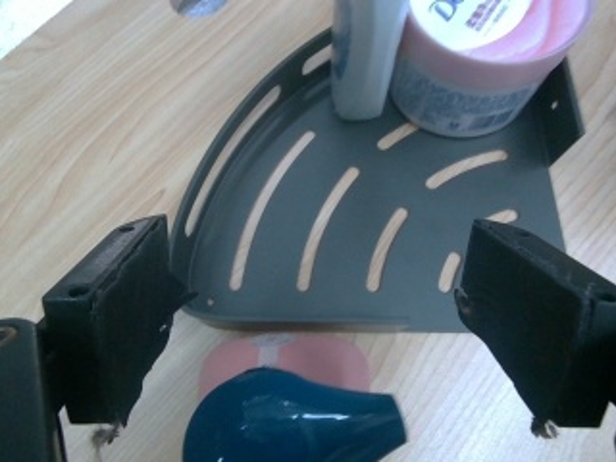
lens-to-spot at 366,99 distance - 25.7 cm
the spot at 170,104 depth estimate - 29.5 cm
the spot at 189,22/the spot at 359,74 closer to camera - The spot at 359,74
